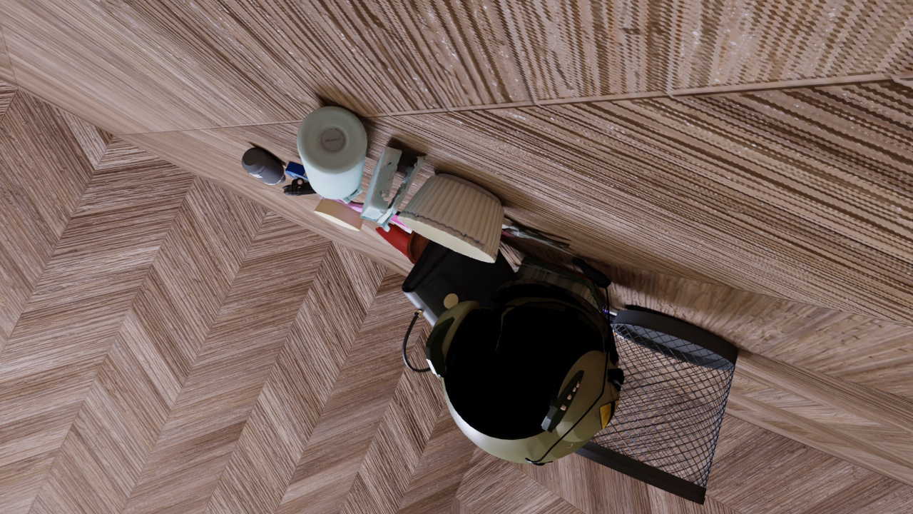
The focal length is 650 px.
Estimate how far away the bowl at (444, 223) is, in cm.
70.6
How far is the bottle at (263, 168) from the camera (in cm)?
114.6
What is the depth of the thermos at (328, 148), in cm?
70.2
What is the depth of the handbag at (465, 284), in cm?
91.5
